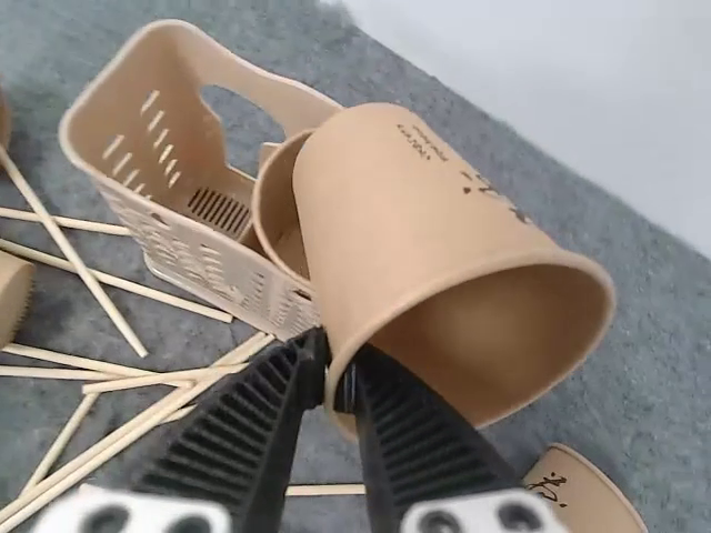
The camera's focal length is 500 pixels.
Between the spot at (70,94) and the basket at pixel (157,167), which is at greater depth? The spot at (70,94)
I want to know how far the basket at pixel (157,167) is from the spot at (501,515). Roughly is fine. 0.27 m
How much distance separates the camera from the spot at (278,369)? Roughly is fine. 0.11 m
